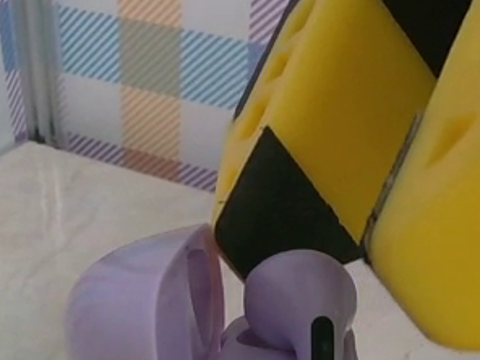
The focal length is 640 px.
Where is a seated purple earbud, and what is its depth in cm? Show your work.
Location: (299, 295)
Edge pixels: (272, 346), (355, 296)
Span in pixels = sqrt((355 - 272)**2 + (346 - 296)**2) = 97 px
Actual span ~ 1.4 cm
Distance from the camera = focal length * actual span / span in pixels = 640 * 1.4 / 97 = 9.2 cm
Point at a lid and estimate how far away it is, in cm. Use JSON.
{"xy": [145, 308], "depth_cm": 6.8}
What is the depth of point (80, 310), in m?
0.073
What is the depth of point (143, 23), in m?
0.771
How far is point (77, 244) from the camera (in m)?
0.636
